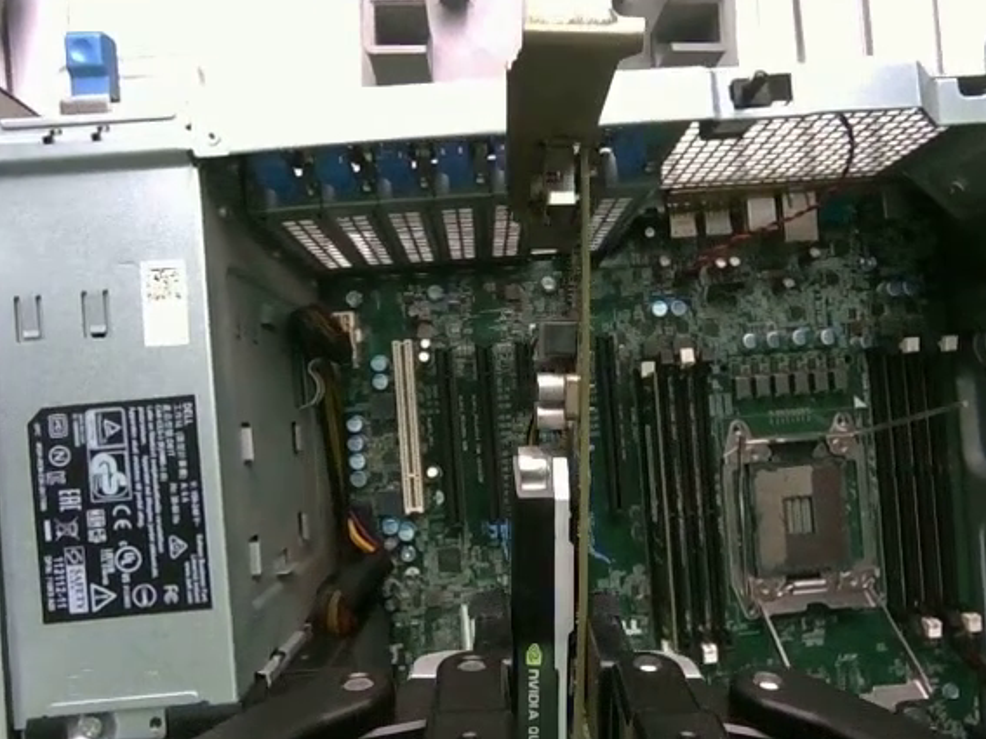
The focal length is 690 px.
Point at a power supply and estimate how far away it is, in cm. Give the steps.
Position in the image: (101, 499)
Edges: (135, 125), (177, 704)
Size in the image = √((177 - 135)² + (704 - 125)²) = 581 px
True size ≈ 17.4 cm
Distance = focal length × true size / size in the image = 690 × 17.4 / 581 = 20.7 cm
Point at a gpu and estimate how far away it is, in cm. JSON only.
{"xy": [543, 673], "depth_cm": 13.2}
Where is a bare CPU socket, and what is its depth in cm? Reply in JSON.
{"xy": [799, 517], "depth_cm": 35.6}
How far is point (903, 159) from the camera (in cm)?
30.3
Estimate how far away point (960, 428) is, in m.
0.361
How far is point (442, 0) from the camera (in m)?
0.375
